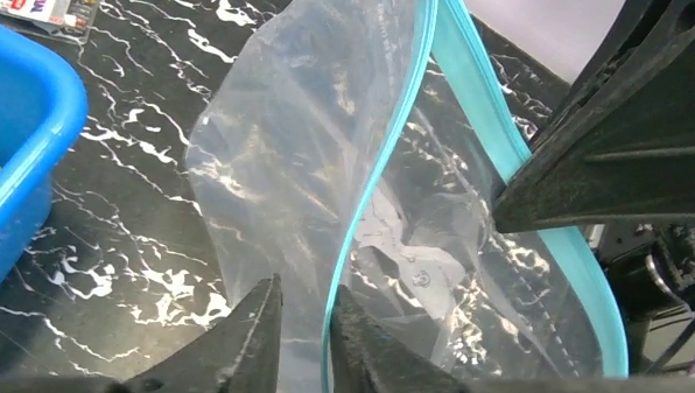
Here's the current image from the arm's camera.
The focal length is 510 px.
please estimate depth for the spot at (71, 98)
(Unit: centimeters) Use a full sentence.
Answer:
The camera is separated from the spot at (71, 98) by 26.5 centimeters.
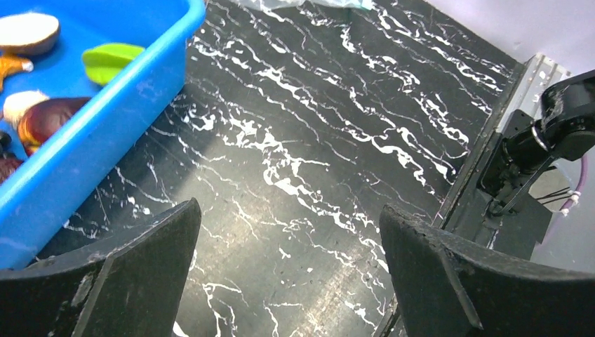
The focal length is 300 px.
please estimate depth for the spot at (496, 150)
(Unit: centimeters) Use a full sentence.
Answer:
The camera is separated from the spot at (496, 150) by 47.0 centimeters.
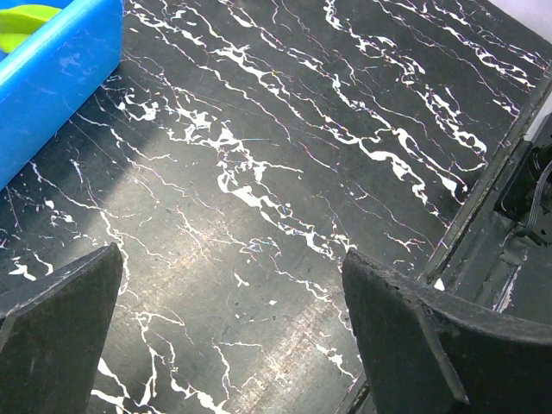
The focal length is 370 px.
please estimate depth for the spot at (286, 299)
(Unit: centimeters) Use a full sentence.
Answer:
The camera is separated from the spot at (286, 299) by 33.9 centimeters.
